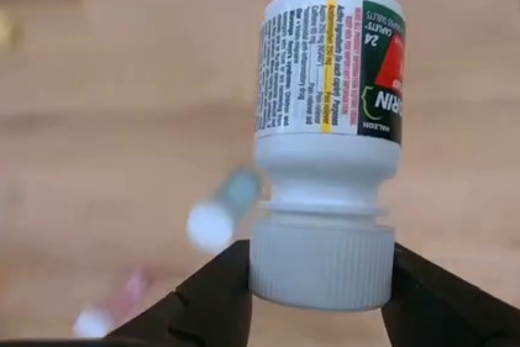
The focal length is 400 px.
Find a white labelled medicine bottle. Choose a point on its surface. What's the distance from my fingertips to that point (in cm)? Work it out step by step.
Where the fingertips would meet: pixel (318, 256), depth ~ 10.9 cm
White labelled medicine bottle: pixel (331, 30), depth ~ 8.3 cm
Ahead = object depth - fingertip depth = 8.3 - 10.9 = -2.6 cm
Right of the fingertips ~ 0.0 cm
Down from the fingertips ~ -5.1 cm
Straight-line distance = sqrt(ahead**2 + right**2 + down**2) = sqrt((-2.6)**2 + 0.0**2 + (-5.1)**2) = 5.7 cm
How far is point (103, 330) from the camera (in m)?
0.27
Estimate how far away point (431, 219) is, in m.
0.25
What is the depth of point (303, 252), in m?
0.08
